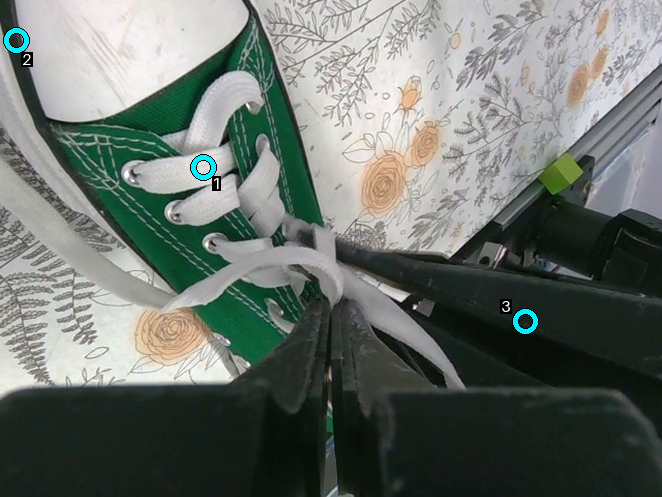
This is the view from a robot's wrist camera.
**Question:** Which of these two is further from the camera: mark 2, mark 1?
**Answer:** mark 1

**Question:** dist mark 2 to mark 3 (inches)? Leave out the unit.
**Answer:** 6.3

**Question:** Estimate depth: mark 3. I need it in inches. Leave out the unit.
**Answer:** 5.4

